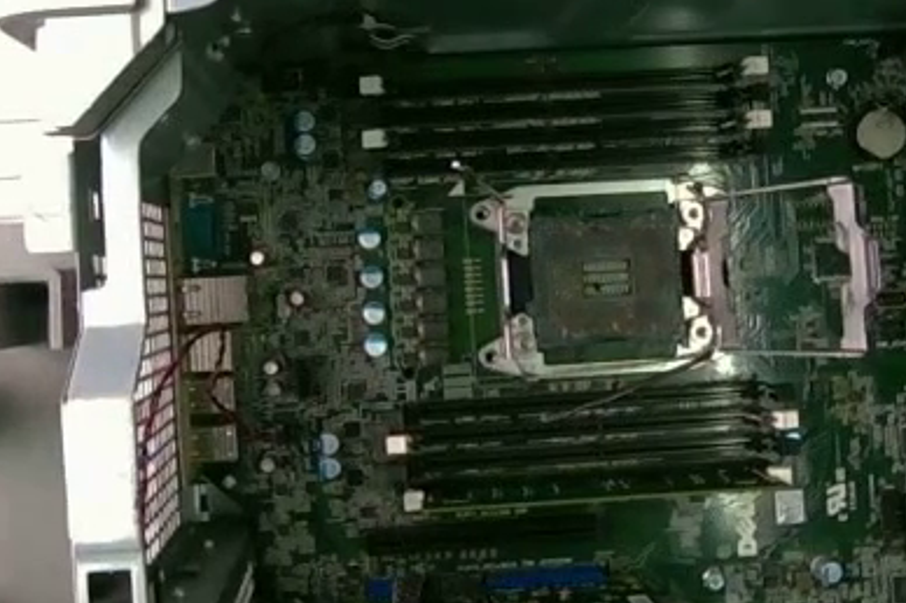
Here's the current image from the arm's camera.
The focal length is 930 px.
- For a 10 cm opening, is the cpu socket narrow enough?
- yes
